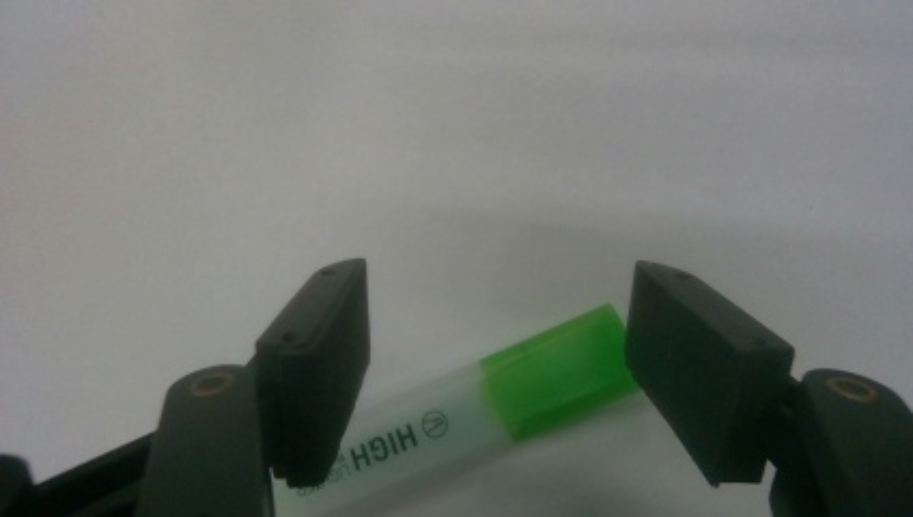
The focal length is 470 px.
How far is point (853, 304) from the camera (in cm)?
13.3
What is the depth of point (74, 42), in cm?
20.8
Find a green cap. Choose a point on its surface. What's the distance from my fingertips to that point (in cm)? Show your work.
Where the fingertips would meet: at (492, 285), depth ≈ 11.2 cm
Green cap: at (558, 373), depth ≈ 13.4 cm
Ahead = object depth - fingertip depth = 13.4 - 11.2 = 2.2 cm
Right of the fingertips ≈ 2.1 cm
Down from the fingertips ≈ 2.7 cm
Straight-line distance = sqrt(ahead^2 + right^2 + down^2) = sqrt(2.2^2 + 2.1^2 + 2.7^2) = 4.1 cm
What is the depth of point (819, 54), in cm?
14.9
